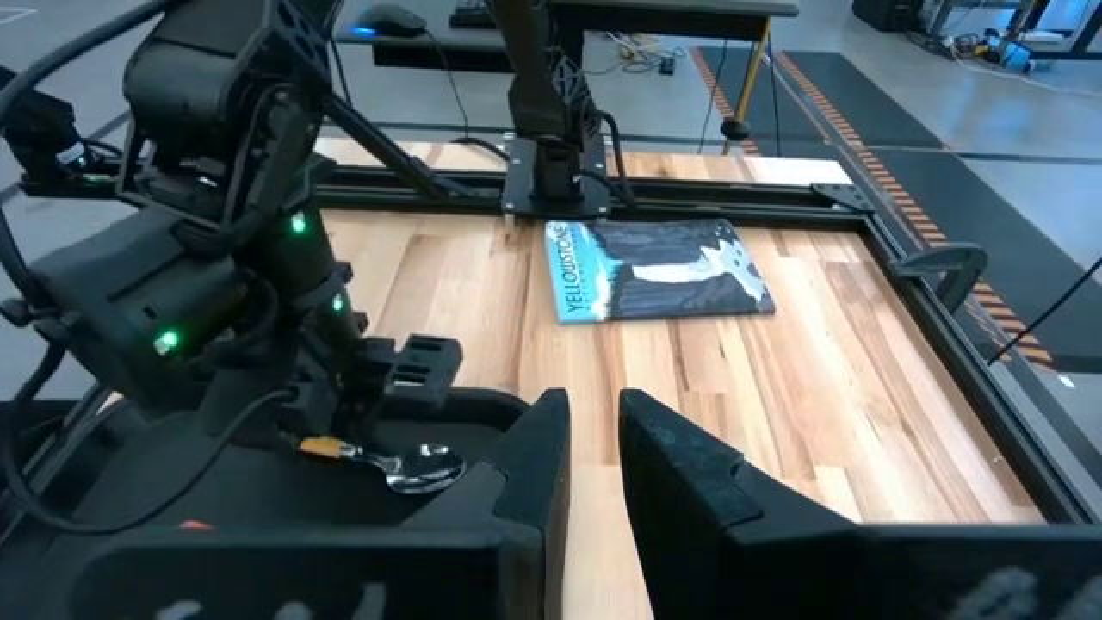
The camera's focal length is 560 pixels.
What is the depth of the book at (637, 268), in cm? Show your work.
True span ≈ 22.0 cm
Endpoints: (551, 273), (750, 262)
Span in the image = √((750 - 551)² + (273 - 262)²) = 199 px
Distance = focal length · true span / span in the image = 560 · 22.0 / 199 = 61.9 cm
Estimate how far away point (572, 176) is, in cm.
64.8
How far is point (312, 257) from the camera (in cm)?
30.6
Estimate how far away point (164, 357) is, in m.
0.244
